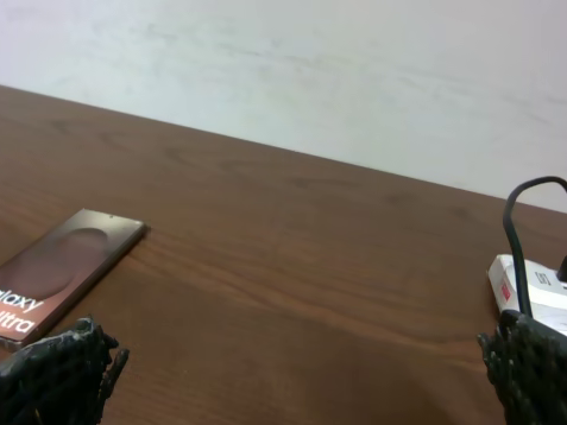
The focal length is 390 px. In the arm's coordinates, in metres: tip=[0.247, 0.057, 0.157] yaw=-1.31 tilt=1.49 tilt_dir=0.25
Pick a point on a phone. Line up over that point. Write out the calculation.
Phone: pixel (17, 302)
Spot straight below the gripper: below the picture
Offset right in the picture: about -0.186 m
Offset up in the picture: about 0.147 m
Picture right, in the arm's axes = (cos(yaw), sin(yaw)) = (cos(-1.31), sin(-1.31)) = (0.258, -0.966)
Picture up, in the arm's axes = (-sin(yaw), cos(yaw)) = (0.966, 0.258)
Move = offset right * picture right + offset up * picture up = -0.186 * (0.258, -0.966) + 0.147 * (0.966, 0.258) = (0.094, 0.218) m
New position = tip + move = (0.247, 0.057) + (0.094, 0.218) = (0.341, 0.275) m
Length of the move = sqrt(0.094^2 + 0.218^2) = 0.237 m
Lined up before moving (within 0.02 m)? 0.237 >= 0.02, so no
